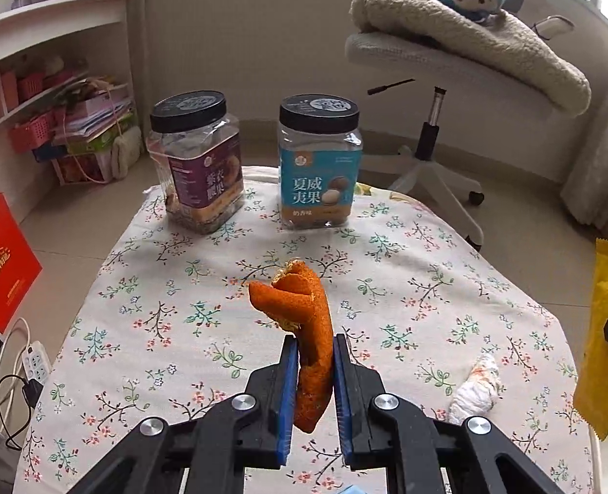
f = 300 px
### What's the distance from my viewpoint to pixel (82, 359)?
0.23 meters

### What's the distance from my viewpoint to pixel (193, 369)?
0.25 meters

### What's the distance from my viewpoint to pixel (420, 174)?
0.82 meters

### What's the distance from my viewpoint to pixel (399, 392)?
0.24 meters

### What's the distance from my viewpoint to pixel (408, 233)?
0.40 meters

